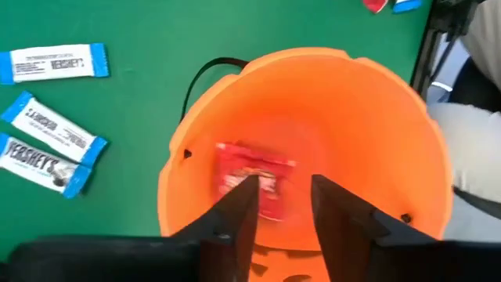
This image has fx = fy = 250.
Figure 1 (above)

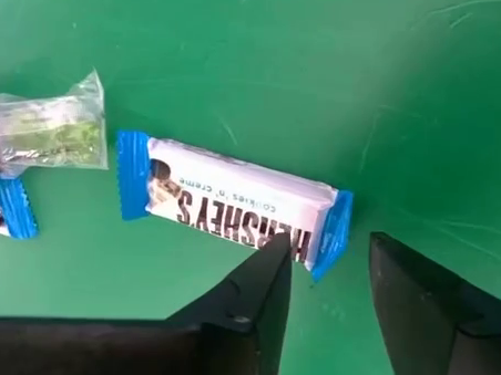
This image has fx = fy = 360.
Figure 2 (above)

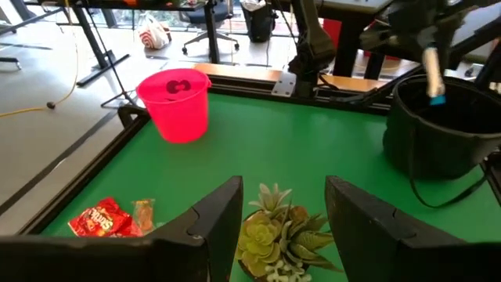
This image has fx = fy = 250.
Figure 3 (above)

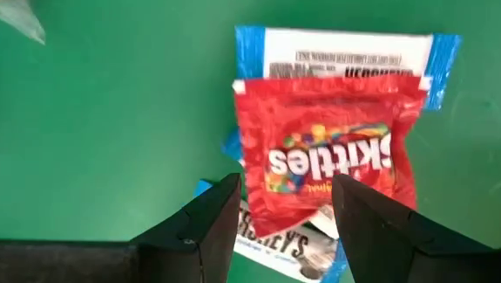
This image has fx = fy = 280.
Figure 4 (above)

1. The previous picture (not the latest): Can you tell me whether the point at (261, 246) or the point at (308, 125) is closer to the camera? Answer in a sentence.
Of the point at (261, 246) and the point at (308, 125), the one in front from the camera's view is the point at (261, 246).
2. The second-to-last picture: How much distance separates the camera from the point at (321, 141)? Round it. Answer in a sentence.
The camera sees the point at (321, 141) at a depth of 55 centimeters.
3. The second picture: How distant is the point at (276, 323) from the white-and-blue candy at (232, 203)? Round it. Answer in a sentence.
Taking depth into account, the white-and-blue candy at (232, 203) and the point at (276, 323) are 5 centimeters apart.
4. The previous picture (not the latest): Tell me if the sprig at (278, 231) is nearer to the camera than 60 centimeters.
Yes.
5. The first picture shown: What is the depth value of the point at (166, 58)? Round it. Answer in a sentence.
The distance between the lens and the point at (166, 58) is 27 centimeters.
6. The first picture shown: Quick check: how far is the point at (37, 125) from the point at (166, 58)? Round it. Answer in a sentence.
The real-world distance between the point at (37, 125) and the point at (166, 58) is approximately 14 centimeters.
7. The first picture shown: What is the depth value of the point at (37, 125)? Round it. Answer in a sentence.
The range from the camera to the point at (37, 125) is 25 centimeters.
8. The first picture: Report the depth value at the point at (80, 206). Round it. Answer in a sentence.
Relative to the camera, the point at (80, 206) sits at a depth of 26 centimeters.
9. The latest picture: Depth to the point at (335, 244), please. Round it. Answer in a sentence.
The distance between the camera and the point at (335, 244) comes out to 16 centimeters.
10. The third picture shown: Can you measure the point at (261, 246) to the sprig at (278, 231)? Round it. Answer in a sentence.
distance from the point at (261, 246) to the sprig at (278, 231) is roughly 3 centimeters
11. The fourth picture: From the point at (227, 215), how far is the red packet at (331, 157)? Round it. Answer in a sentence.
Going straight from the point at (227, 215) to the red packet at (331, 157) covers 7 centimeters.
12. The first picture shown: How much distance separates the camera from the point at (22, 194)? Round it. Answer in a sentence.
The point at (22, 194) has a depth from the camera of 25 centimeters.
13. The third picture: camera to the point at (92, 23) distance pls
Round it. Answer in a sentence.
The distance between the lens and the point at (92, 23) is 240 centimeters.
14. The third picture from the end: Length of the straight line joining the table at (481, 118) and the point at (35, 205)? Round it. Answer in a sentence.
The real-world distance between the table at (481, 118) and the point at (35, 205) is approximately 19 centimeters.
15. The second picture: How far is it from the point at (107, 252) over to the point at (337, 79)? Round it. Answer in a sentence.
The vector from the point at (107, 252) to the point at (337, 79) has a length of 13 centimeters.
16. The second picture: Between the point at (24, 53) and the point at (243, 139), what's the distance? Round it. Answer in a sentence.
The real-world distance between the point at (24, 53) and the point at (243, 139) is approximately 10 centimeters.
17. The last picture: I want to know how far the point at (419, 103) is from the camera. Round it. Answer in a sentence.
The estimated depth of the point at (419, 103) from the camera is 13 centimeters.
